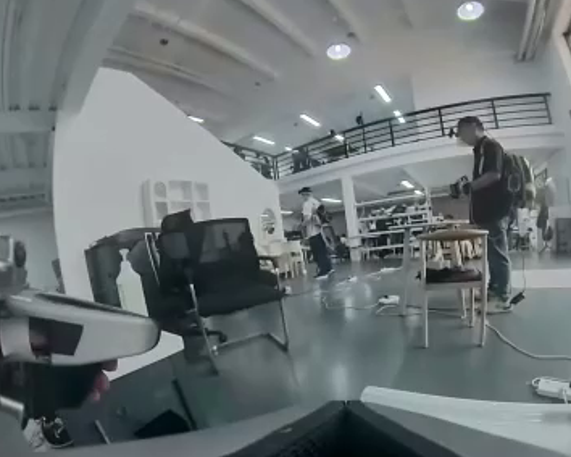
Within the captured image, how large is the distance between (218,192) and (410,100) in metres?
5.13

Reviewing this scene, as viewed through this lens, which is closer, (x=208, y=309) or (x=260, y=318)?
(x=208, y=309)

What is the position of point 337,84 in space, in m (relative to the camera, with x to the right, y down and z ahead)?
(1.284, -4.132, 6.576)

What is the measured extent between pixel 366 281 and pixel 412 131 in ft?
13.83

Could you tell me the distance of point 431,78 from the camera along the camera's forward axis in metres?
4.87

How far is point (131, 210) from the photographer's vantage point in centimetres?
330.8

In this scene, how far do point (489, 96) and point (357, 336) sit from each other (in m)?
6.00

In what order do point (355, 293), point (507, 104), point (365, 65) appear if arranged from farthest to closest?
point (365, 65) → point (507, 104) → point (355, 293)

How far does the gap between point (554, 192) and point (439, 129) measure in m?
3.03

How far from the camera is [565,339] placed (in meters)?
0.70

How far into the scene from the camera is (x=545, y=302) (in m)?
1.21

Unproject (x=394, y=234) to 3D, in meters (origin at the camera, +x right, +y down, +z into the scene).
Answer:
(2.662, 0.094, 5.628)

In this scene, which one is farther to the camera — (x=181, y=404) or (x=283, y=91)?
(x=283, y=91)

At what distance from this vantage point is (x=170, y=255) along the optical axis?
2.10 metres

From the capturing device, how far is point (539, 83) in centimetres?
323.2

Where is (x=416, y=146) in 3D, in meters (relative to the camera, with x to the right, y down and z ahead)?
(2.820, -1.972, 4.929)

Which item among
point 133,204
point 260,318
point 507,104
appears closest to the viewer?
point 260,318

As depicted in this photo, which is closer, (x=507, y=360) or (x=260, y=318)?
(x=507, y=360)

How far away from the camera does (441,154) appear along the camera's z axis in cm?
460.9

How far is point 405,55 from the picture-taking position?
208.39 inches

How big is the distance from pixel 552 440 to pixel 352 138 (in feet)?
23.12

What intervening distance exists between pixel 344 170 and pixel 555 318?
5624 mm

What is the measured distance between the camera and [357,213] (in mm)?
6207
